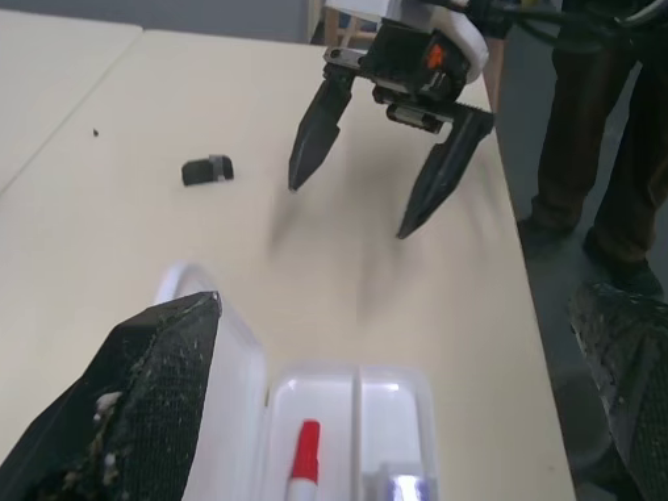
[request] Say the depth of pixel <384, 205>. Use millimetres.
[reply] 397 millimetres
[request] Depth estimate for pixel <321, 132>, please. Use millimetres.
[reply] 327 millimetres
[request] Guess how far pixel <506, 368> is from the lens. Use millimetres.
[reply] 304 millimetres
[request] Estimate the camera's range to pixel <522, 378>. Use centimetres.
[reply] 30.0 centimetres
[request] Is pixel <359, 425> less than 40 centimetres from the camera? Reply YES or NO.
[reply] YES
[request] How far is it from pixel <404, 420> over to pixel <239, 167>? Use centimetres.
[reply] 24.6 centimetres
